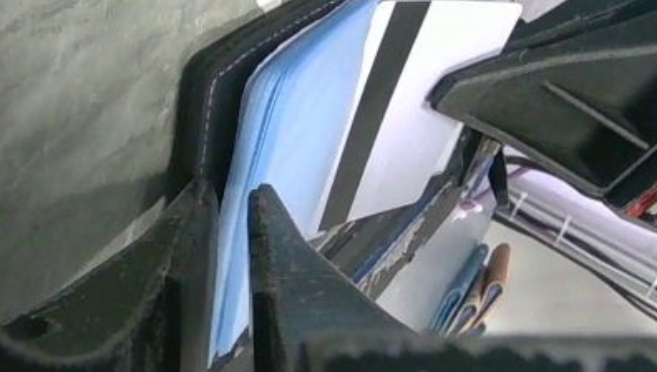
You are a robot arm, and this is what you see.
- Estimate depth: the spot at pixel <52, 269>. Give it in cm.
- Depth: 12.9 cm.
- The spot at pixel <581, 4> from the spot at pixel <576, 347>, distance in cm?
- About 22.4 cm apart.
- Given 6 cm, is the spot at pixel <180, 15> nearer the camera than that? True or false?
- false
- the spot at pixel <481, 263> vs the spot at pixel <581, 4>, which is further away
- I think the spot at pixel <481, 263>.
- Camera distance of the spot at pixel <576, 347> in cm?
- That's 3.6 cm.
- distance from camera to the spot at pixel <629, 117> in cm?
- About 25.4 cm from the camera.
- How far away from the viewer does the spot at pixel <488, 34> sit in cm?
- About 22.3 cm.
- Distance from the spot at pixel <629, 117> to the spot at pixel <180, 15> in cm?
- The distance is about 18.3 cm.
